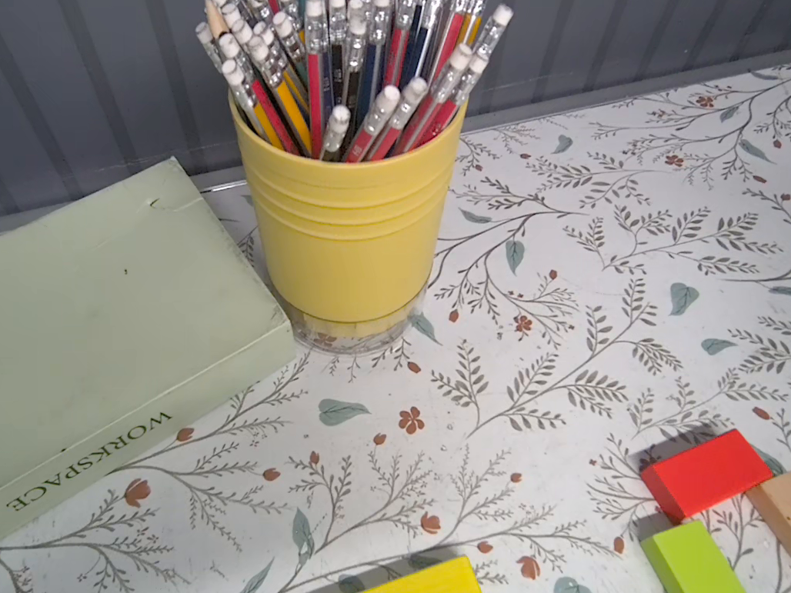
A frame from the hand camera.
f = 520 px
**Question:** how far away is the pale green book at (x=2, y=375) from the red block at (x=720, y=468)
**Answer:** The direct distance between the red block at (x=720, y=468) and the pale green book at (x=2, y=375) works out to 418 mm.

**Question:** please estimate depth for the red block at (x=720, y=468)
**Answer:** The red block at (x=720, y=468) lies at roughly 291 mm from the camera.

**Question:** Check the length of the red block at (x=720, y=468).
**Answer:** In real life, the red block at (x=720, y=468) is about 64 mm long.

